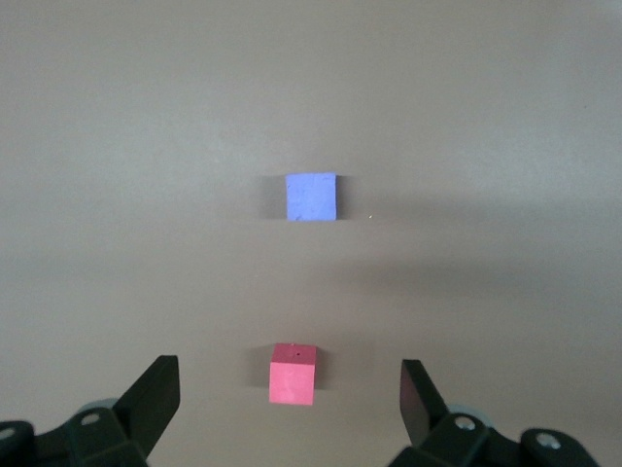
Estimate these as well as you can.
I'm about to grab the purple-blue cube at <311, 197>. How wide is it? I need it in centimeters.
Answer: Somewhere near 6.1 centimeters.
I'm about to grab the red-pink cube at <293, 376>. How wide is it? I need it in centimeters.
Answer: Somewhere near 6.3 centimeters.
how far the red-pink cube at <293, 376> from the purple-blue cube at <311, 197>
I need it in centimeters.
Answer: Around 23.9 centimeters, point to point.
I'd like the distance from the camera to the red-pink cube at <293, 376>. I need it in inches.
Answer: 19.9 inches from the camera.
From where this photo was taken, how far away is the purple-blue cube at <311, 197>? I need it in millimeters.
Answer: About 472 millimeters from the camera.
